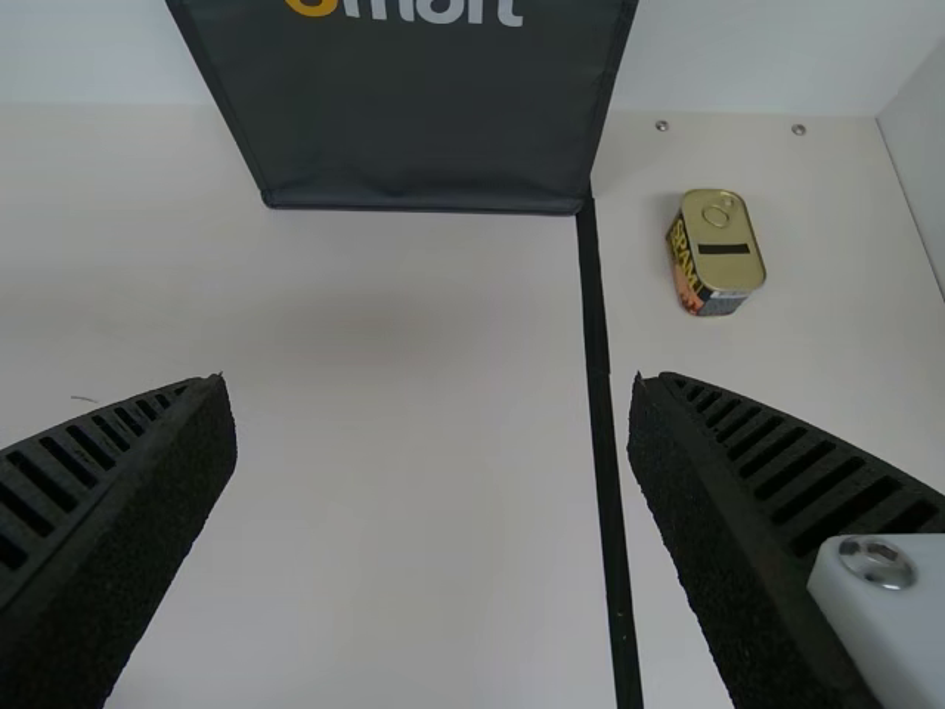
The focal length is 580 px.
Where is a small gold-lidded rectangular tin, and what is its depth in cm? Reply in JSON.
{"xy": [713, 247], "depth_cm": 46.5}
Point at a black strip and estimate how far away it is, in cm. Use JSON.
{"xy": [625, 653], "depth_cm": 38.3}
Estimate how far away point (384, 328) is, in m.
0.479
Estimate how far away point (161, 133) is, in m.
0.563
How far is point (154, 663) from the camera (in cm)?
37.4
